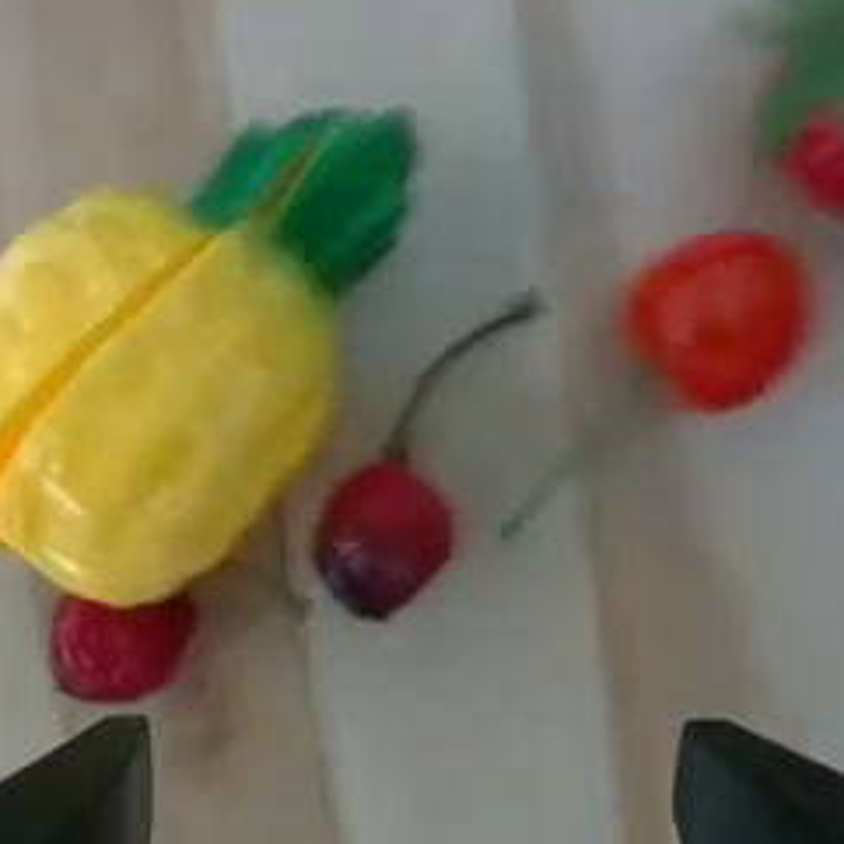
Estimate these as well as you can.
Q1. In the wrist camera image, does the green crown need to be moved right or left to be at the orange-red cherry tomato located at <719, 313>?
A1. Right.

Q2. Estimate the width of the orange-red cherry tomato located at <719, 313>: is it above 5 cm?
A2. No.

